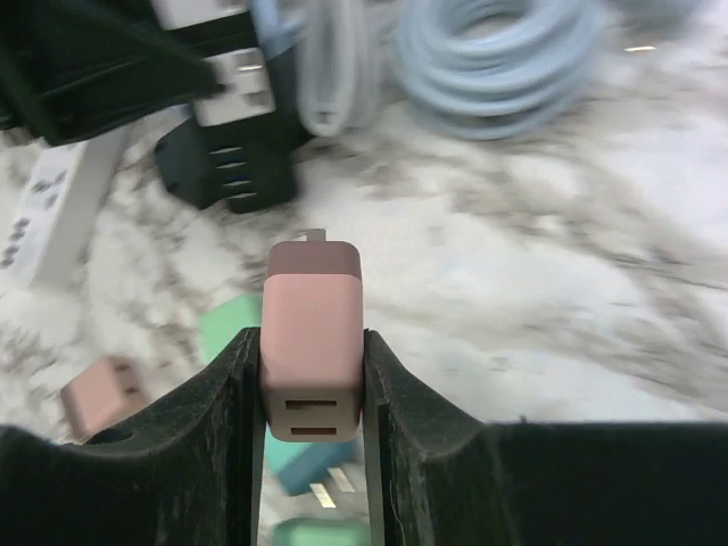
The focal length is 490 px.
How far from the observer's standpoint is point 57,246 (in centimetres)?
35.5

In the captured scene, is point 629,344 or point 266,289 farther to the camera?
point 629,344

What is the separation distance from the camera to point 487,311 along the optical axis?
0.265 m

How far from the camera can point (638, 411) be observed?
232mm

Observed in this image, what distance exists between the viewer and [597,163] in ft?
0.880

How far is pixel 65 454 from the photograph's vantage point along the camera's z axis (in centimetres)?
4.0

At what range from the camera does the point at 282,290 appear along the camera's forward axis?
0.419ft

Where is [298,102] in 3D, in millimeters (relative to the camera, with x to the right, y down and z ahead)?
(-38, -97, 280)

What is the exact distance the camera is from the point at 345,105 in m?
0.274

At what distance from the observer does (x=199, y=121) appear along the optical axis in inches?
9.85

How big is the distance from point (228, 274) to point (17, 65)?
0.166m

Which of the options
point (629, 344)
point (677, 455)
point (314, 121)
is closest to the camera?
point (677, 455)

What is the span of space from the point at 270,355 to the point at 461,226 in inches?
7.36

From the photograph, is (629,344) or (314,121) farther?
(314,121)

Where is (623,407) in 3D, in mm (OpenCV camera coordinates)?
(120, 62, 234)

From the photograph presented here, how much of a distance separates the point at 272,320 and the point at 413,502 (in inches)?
2.66

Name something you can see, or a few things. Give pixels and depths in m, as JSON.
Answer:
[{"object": "plug", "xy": [311, 330], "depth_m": 0.122}, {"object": "socket", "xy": [226, 171], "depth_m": 0.275}]

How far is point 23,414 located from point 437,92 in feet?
1.202
